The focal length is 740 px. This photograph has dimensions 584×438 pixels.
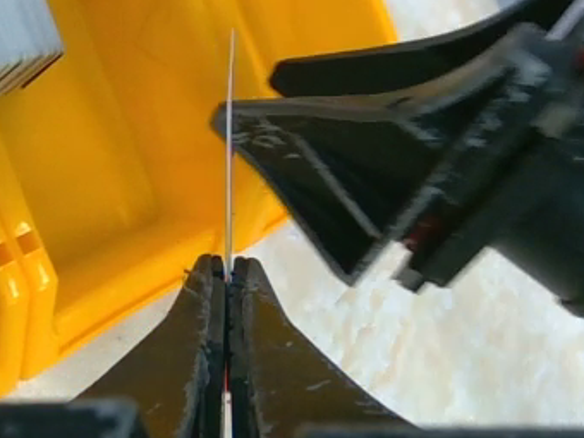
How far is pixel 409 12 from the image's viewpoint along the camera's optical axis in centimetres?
54.1

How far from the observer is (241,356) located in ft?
0.32

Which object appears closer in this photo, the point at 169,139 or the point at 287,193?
the point at 287,193

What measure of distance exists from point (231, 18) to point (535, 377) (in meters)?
0.42

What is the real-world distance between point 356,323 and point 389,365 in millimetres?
40

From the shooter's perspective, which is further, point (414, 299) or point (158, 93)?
point (414, 299)

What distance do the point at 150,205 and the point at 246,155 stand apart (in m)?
0.11

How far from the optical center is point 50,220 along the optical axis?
33.0cm

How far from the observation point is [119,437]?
0.115 feet

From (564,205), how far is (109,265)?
0.19m

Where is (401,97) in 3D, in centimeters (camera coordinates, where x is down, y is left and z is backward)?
(-3.7, -3.3, -22.9)

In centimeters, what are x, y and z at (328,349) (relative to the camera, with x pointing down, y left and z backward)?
(7.7, -2.1, -45.1)

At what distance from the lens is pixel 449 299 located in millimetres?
538

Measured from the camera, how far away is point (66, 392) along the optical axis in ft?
1.09

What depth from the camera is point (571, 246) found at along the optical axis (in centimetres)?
22.8

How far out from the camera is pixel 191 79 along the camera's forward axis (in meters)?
0.32

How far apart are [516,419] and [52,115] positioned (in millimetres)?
423

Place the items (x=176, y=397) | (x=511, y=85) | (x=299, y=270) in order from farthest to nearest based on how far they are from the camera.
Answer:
(x=299, y=270), (x=511, y=85), (x=176, y=397)

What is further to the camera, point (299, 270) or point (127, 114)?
point (299, 270)

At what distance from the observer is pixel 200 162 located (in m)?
0.34

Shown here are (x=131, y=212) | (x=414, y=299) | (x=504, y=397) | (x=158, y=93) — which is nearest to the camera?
(x=158, y=93)

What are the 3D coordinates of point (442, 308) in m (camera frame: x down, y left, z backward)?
(0.062, -0.104, -0.532)

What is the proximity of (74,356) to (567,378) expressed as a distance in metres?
0.45
